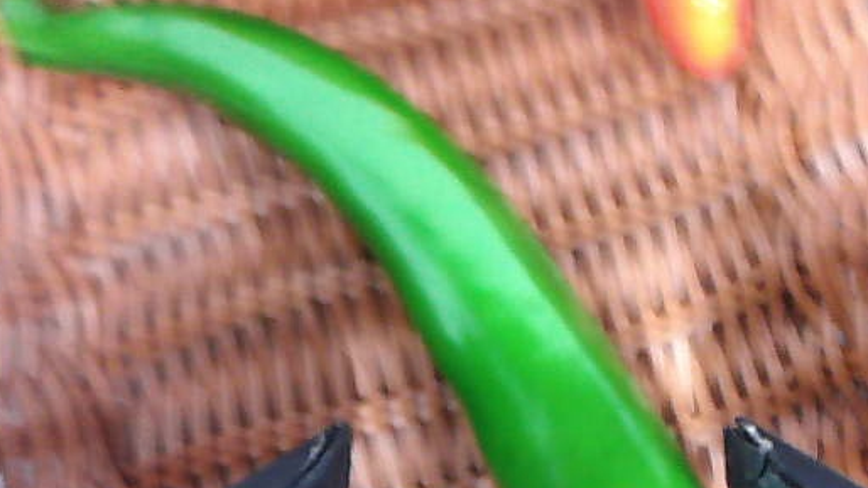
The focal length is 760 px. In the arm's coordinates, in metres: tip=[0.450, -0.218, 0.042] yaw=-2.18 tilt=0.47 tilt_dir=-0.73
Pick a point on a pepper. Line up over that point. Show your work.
Pepper: pixel (497, 309)
Spot straight below the gripper: (540, 446)
Error right in the picture ≈ -0.007 m
Error up in the picture ≈ 0.022 m
Picture right, in the arm's axes = (cos(yaw), sin(yaw)) = (cos(-2.18), sin(-2.18)) = (-0.572, -0.820)
Picture up, in the arm's axes = (-sin(yaw), cos(yaw)) = (0.820, -0.572)
Move = error right * picture right + error up * picture up = -0.007 * (-0.572, -0.820) + 0.022 * (0.820, -0.572) = (0.022, -0.007) m
New position = tip + move = (0.450, -0.218) + (0.022, -0.007) = (0.472, -0.225) m
Length of the move = sqrt(0.022^2 + (-0.007)^2) = 0.023 m
Lined up already (within 0.02 m)? 0.023 >= 0.02, so no
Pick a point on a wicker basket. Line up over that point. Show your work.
Wicker basket: pixel (867, 223)
Spot straight below the gripper: (540, 446)
Error right in the picture ≈ 0.056 m
Error up in the picture ≈ 0.038 m
Picture right, in the arm's axes = (cos(yaw), sin(yaw)) = (cos(-2.18), sin(-2.18)) = (-0.572, -0.820)
Picture up, in the arm's axes = (-sin(yaw), cos(yaw)) = (0.820, -0.572)
Move = error right * picture right + error up * picture up = 0.056 * (-0.572, -0.820) + 0.038 * (0.820, -0.572) = (-0.001, -0.068) m
New position = tip + move = (0.450, -0.218) + (-0.001, -0.068) = (0.449, -0.286) m
Length of the move = sqrt((-0.001)^2 + (-0.068)^2) = 0.068 m
Lined up already (within 0.02 m)? 0.068 >= 0.02, so no
